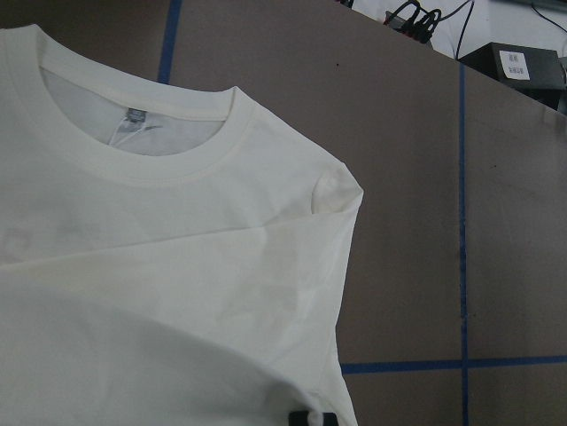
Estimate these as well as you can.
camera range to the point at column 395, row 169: 47.4 centimeters
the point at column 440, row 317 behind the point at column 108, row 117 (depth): 14.7 centimeters
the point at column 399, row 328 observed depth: 43.1 centimeters
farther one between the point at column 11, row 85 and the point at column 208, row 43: The point at column 208, row 43
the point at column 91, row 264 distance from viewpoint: 29.2 centimeters
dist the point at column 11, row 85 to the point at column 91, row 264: 13.8 centimeters
